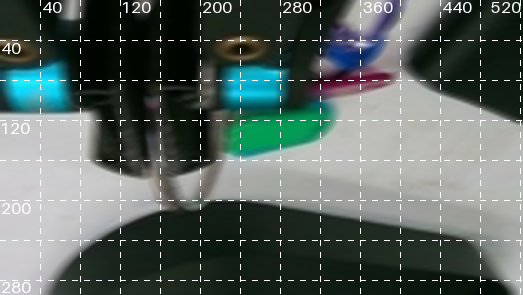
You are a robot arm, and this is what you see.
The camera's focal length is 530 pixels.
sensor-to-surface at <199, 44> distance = 73 millimetres
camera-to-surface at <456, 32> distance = 195 millimetres
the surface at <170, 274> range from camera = 265 millimetres
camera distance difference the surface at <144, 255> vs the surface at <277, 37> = 145 millimetres
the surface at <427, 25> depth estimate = 206 millimetres
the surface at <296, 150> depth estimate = 233 millimetres
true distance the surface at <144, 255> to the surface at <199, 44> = 161 millimetres
